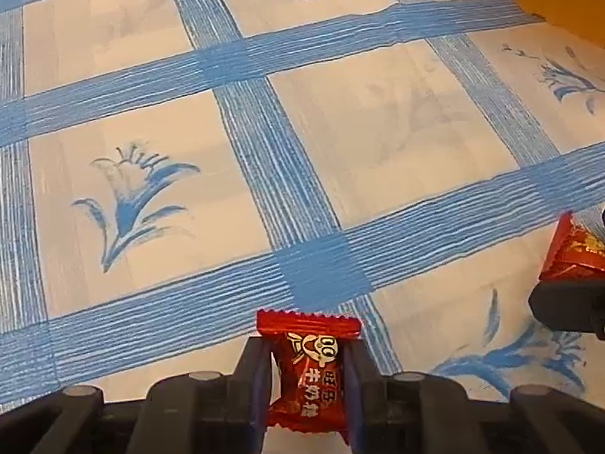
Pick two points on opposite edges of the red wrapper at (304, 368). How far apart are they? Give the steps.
Actual size ≈ 3.3 cm
Opposite edges: (299, 431), (309, 313)
Size in pixels = sqrt((309 - 299)^2 + (431 - 313)^2) = 118 px
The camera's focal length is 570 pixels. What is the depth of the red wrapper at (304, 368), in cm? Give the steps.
Distance from the camera = focal length * actual size / size in pixels = 570 * 3.3 / 118 = 15.9 cm
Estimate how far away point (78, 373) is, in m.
0.179
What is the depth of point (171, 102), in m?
0.249
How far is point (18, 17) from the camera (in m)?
0.286
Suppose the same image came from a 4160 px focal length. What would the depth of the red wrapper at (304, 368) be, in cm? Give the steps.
Distance from the camera = focal length * actual size / size in pixels = 4160 * 3.3 / 118 = 116.3 cm
